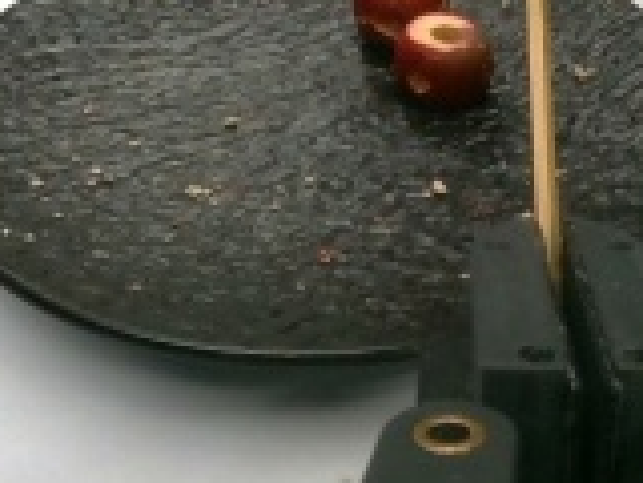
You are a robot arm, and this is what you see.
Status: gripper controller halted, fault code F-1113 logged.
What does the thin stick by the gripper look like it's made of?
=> Wood or bamboo
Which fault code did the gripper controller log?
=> F-1113
depth of the point at (588,328)
=> Around 8.2 cm.
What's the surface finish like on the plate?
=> It has a rough, rippled, slate-like texture.
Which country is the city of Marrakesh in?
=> Marrakesh is in Morocco.
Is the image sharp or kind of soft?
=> It's fairly soft and low-res, with fine details blurred.
From the camera's point of view, is the round black plate @ (215,167) more than 20 cm away?
=> yes
